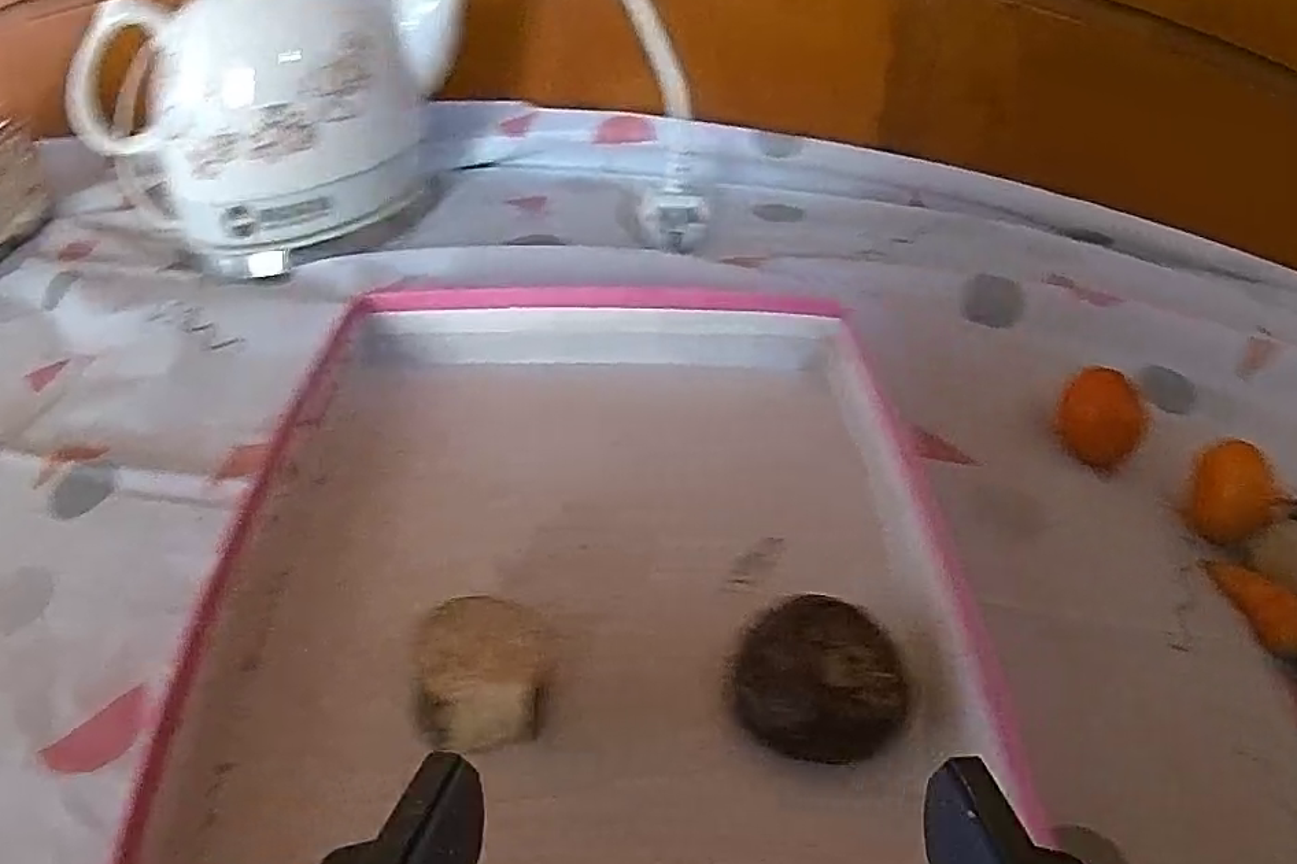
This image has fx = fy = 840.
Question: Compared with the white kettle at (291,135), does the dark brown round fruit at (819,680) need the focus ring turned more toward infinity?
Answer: No

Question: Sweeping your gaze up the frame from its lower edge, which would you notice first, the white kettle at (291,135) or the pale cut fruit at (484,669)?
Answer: The pale cut fruit

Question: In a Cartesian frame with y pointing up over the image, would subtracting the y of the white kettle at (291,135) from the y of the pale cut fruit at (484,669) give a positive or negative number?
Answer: Negative

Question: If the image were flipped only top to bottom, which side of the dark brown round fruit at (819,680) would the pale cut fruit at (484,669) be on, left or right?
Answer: Left

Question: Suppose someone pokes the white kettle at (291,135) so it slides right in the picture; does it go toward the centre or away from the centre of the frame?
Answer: Toward the centre

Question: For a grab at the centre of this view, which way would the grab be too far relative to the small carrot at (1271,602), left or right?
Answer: Left

